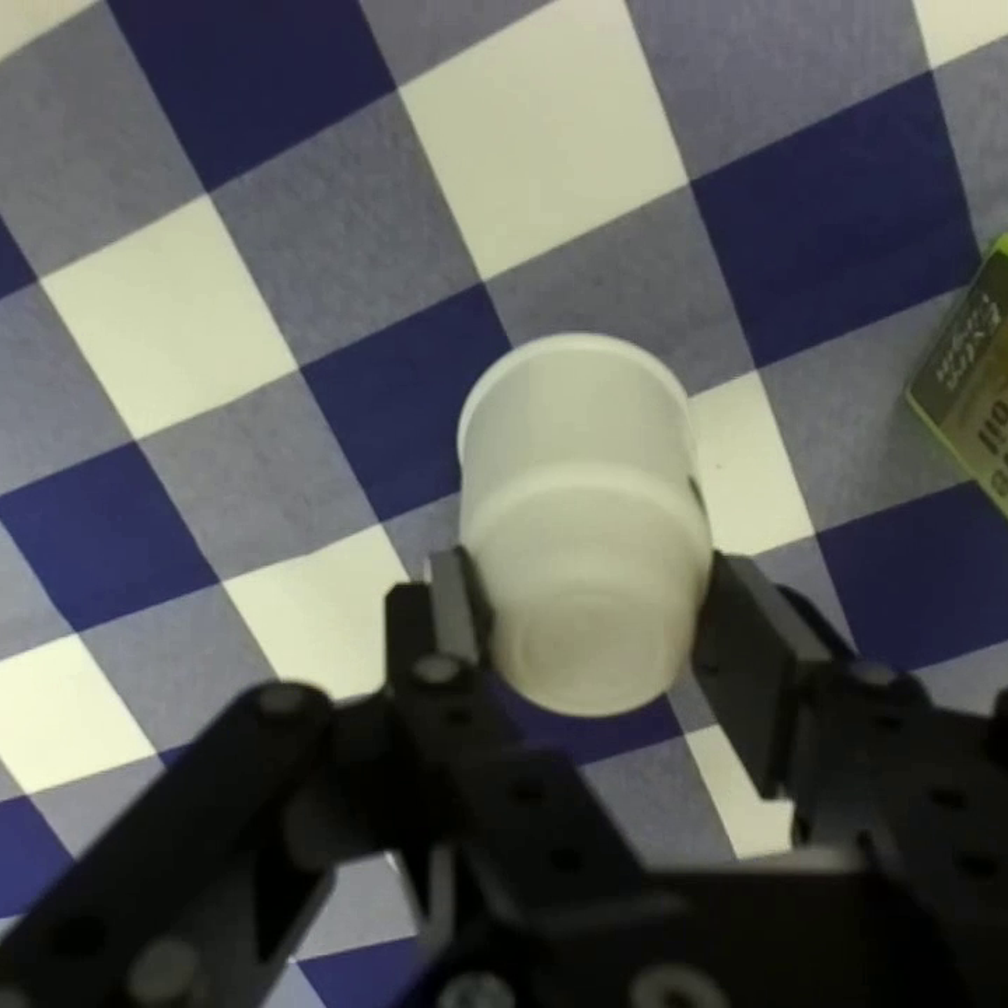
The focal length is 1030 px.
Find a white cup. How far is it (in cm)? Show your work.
Position in the image: (584, 534)
Edges: (463, 545), (701, 505)
Size in pixels = sqrt((701 - 463)^2 + (545 - 505)^2) = 241 px
Actual size ≈ 3.7 cm
Distance = focal length * actual size / size in pixels = 1030 * 3.7 / 241 = 15.8 cm
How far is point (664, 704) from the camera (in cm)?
25.3
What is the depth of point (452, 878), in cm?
10.6
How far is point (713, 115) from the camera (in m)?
0.194
